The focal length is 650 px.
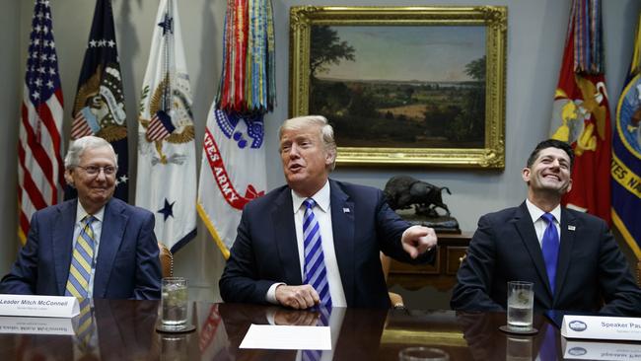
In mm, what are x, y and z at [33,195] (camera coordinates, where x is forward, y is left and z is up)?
(4500, 1993, -106)

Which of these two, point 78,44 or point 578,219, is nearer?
point 578,219

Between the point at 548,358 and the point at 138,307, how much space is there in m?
1.26

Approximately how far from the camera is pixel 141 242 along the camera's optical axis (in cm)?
265

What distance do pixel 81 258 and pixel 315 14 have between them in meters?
2.74

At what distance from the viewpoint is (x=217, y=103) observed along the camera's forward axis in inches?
178

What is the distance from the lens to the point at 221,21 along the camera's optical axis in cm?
484

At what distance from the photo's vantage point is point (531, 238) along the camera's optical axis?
268 cm

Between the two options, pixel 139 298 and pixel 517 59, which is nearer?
pixel 139 298

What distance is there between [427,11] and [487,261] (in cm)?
251

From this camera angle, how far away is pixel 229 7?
4445 mm

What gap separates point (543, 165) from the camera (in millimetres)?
2828

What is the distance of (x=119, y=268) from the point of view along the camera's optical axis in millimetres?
2598

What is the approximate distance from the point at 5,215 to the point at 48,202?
0.47m

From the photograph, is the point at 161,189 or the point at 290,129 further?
the point at 161,189

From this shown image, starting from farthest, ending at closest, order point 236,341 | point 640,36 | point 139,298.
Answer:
point 640,36, point 139,298, point 236,341

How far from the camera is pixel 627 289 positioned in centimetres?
258

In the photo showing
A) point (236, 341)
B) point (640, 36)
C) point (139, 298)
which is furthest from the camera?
point (640, 36)

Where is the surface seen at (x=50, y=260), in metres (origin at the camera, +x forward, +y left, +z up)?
(2.57, 1.07, -0.32)

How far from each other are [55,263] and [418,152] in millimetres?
2771

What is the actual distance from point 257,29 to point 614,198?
8.69ft

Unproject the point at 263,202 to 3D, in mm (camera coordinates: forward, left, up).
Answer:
(2635, 230, -90)

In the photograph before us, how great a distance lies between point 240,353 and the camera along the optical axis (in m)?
1.56
